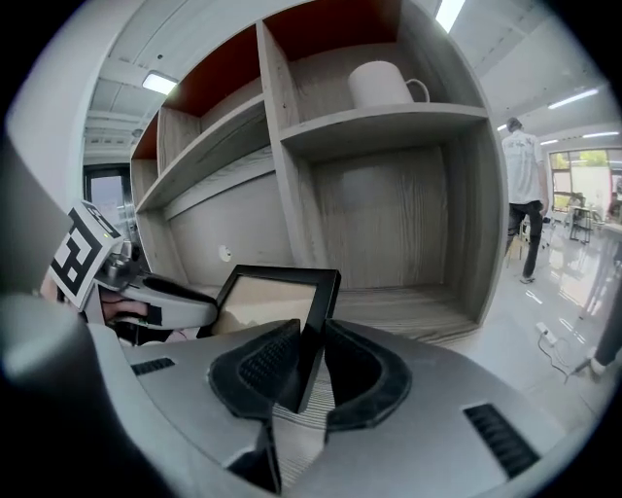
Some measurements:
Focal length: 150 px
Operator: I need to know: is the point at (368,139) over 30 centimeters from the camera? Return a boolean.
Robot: False
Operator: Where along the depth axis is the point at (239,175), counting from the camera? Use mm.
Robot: 294
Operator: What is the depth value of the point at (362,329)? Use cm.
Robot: 8.9
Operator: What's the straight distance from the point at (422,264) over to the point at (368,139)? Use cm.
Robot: 24.8
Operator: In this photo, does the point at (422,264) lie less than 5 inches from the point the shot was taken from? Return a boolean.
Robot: False
